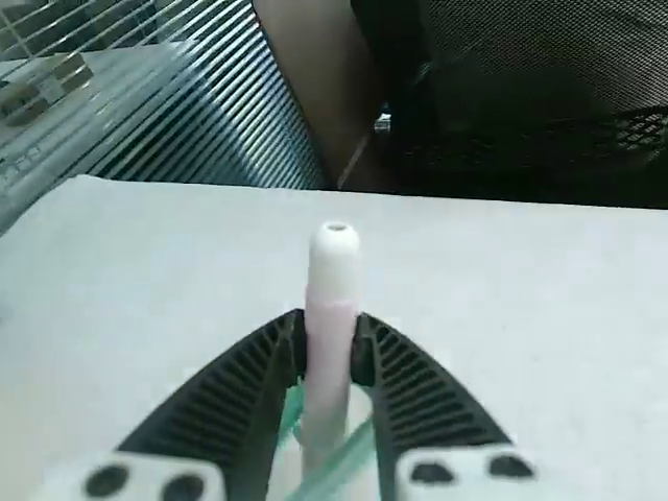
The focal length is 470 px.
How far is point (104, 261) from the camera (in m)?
0.501
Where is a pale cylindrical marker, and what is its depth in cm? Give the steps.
Location: (332, 289)
Edges: (306, 347), (349, 350)
Span in pixels = √((349 − 306)² + (350 − 347)²) = 43 px
Actual span ≈ 1.2 cm
Depth = focal length × actual span / span in pixels = 470 × 1.2 / 43 = 13.1 cm
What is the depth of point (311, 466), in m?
0.150
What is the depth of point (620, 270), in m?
0.363
